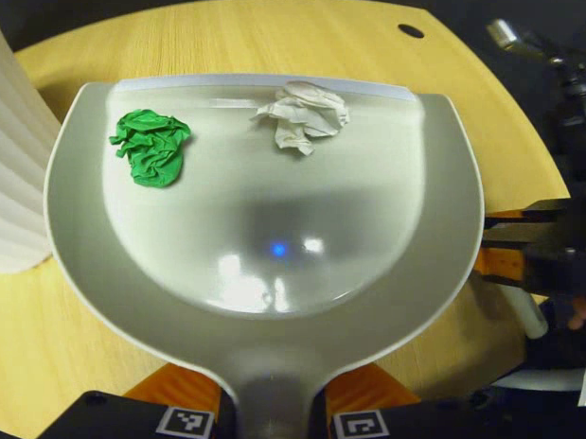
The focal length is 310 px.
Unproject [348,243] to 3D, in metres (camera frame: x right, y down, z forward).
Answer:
(0.029, 0.014, 0.157)

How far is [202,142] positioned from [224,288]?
0.301 ft

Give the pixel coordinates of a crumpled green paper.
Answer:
(152, 145)

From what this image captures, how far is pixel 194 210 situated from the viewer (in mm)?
151

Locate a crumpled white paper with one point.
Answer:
(305,114)

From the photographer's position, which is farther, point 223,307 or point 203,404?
point 223,307

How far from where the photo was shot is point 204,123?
0.161 metres

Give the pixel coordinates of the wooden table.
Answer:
[316,37]

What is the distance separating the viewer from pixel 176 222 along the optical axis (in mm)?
148

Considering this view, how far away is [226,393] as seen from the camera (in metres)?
0.083

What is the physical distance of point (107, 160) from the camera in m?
0.146

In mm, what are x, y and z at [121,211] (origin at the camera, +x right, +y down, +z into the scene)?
(-91, -4, 142)

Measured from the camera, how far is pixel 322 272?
5.89 inches

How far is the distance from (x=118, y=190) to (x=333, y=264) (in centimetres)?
12.4

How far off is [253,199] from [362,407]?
12.2 centimetres

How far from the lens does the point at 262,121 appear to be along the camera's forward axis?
6.55 inches

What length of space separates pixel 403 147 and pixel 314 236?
0.087 meters

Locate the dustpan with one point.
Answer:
[270,283]

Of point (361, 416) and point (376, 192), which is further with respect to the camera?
point (376, 192)

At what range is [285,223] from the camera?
15.6cm
